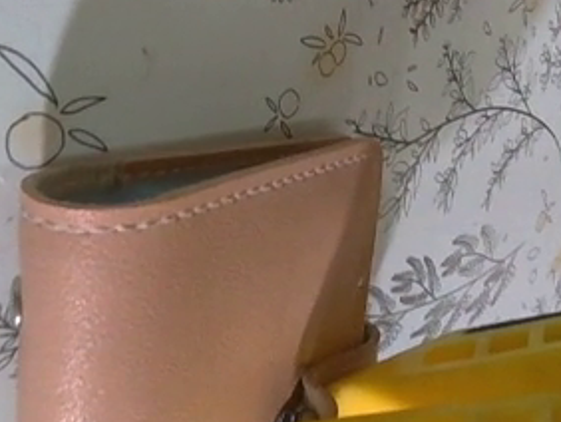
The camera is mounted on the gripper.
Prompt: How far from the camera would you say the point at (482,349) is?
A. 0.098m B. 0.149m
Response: B

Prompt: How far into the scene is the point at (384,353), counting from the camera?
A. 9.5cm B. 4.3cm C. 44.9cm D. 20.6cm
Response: D

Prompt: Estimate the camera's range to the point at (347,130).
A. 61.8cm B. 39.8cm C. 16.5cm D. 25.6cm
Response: C

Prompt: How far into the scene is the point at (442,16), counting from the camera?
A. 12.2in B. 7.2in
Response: B

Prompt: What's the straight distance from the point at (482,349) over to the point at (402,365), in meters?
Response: 0.016m.

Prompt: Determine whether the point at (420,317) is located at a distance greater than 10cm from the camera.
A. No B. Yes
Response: B

